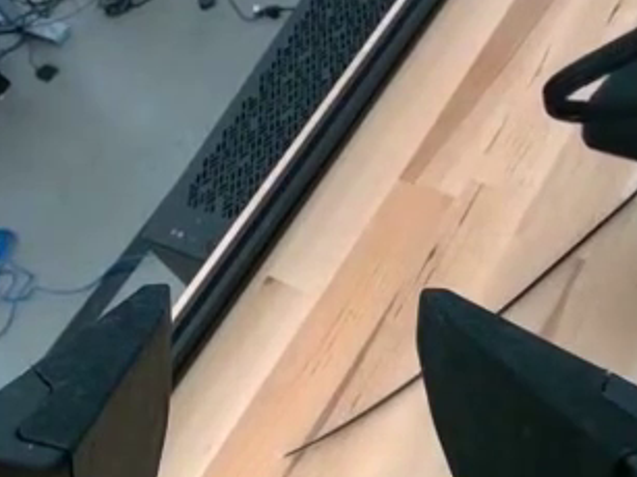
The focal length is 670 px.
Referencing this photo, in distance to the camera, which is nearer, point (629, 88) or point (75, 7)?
point (629, 88)

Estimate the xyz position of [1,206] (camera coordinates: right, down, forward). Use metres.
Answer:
(-0.973, -0.097, 1.960)

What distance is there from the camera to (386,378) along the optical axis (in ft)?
1.297

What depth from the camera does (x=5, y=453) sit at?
0.182 ft

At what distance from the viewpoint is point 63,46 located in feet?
7.561

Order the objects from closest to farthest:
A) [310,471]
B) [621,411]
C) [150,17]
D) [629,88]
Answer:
[621,411]
[629,88]
[310,471]
[150,17]

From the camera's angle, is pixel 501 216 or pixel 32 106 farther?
pixel 32 106

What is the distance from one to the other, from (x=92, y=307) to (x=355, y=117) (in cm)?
129.4

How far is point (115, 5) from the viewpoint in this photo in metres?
2.307

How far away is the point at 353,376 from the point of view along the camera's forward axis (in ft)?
1.318

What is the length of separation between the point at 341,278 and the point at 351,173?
84mm

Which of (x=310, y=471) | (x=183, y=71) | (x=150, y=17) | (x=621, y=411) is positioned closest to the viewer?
(x=621, y=411)

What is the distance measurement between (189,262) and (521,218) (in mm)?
524

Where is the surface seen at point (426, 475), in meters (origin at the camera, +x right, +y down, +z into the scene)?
(0.054, 0.122, 0.361)

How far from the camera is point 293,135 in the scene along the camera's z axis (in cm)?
89.7

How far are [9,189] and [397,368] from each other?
1886 millimetres

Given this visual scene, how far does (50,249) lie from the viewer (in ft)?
5.852

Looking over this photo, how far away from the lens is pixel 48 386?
68 mm

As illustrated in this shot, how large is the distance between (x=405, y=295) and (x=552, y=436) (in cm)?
34.7

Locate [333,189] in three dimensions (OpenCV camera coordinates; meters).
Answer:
(0.009, -0.035, 0.479)

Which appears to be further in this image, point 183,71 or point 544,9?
point 183,71

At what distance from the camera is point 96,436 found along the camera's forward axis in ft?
0.209

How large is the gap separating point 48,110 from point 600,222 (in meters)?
2.065
